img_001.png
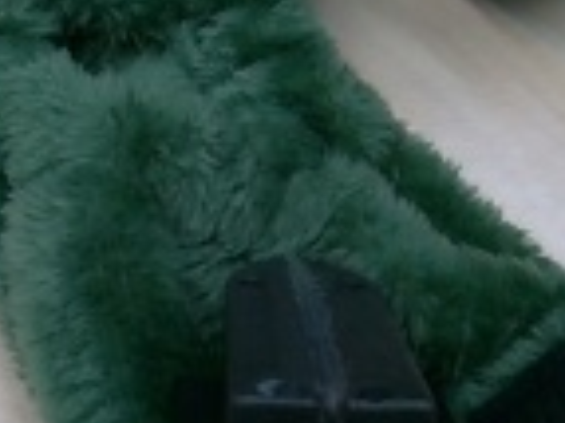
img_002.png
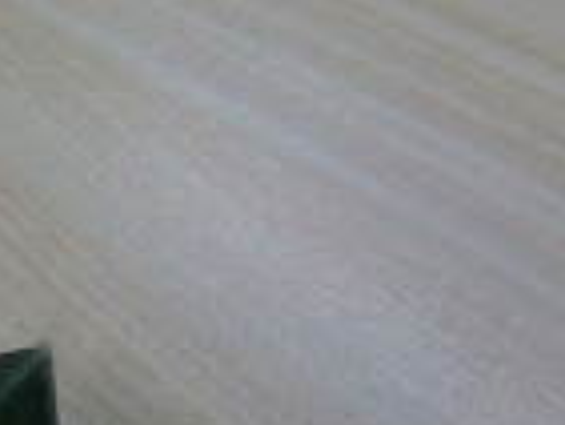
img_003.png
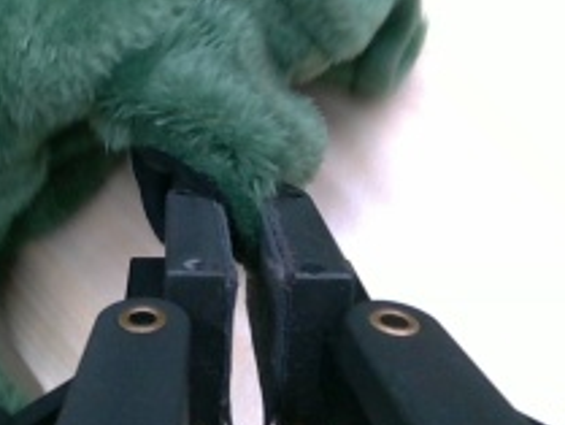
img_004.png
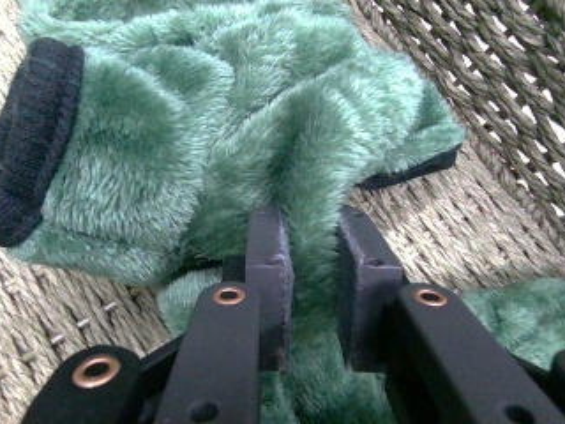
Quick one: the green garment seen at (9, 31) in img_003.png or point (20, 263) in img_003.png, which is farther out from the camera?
point (20, 263) in img_003.png
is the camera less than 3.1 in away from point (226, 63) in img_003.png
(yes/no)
no
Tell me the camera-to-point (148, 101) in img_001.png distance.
4.5 in
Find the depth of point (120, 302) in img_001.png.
3.8 in
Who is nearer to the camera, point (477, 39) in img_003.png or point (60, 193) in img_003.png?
point (60, 193) in img_003.png
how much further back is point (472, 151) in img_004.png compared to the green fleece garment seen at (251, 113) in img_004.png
3.1 in
